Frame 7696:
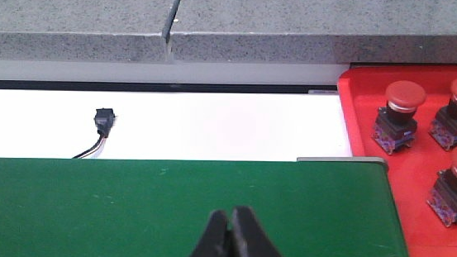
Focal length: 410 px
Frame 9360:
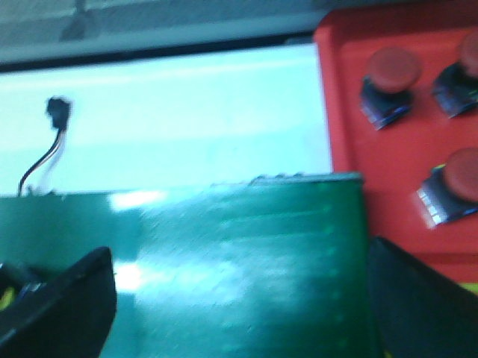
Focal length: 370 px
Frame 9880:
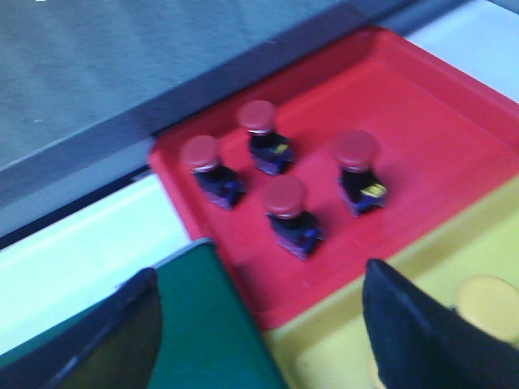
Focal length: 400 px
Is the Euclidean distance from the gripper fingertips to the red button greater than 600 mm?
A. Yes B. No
B
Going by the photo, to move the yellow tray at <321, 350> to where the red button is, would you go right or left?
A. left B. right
A
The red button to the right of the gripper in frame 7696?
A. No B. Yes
B
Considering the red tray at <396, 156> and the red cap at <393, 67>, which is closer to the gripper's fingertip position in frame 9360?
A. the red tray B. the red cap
B
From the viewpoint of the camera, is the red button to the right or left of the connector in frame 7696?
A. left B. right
B
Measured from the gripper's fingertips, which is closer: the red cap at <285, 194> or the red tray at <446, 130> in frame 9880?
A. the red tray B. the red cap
B
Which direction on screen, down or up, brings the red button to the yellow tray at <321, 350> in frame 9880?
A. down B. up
A
